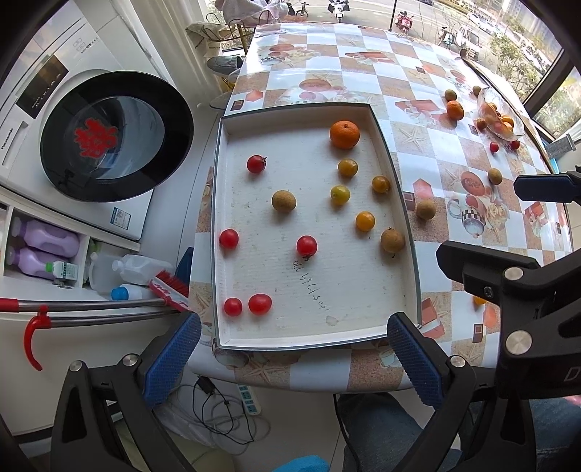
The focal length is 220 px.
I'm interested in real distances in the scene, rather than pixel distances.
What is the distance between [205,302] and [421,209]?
28.2cm

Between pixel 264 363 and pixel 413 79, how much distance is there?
1.760ft

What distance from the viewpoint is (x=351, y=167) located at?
24.4 centimetres

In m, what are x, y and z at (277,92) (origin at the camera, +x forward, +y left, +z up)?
(0.305, 0.025, 0.257)

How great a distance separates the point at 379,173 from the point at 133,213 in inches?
36.96

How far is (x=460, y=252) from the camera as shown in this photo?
74mm

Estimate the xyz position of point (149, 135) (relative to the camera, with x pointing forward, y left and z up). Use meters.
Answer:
(0.545, 0.461, 0.361)

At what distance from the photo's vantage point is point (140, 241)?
0.871 meters

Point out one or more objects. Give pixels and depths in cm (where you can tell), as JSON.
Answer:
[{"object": "washing machine", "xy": [90, 134]}, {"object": "white tray", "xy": [363, 326], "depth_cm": 22.6}, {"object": "red-handled broom", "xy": [90, 309]}]

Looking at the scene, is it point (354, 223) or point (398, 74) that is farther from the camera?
point (398, 74)

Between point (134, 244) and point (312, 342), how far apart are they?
984mm

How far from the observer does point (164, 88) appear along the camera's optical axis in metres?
0.357

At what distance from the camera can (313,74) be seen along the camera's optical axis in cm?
31.0

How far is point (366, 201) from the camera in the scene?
0.830ft

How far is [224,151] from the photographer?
27.2 cm

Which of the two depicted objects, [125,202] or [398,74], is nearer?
[398,74]

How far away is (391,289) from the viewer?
231 millimetres

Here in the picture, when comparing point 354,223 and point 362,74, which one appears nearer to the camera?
point 354,223
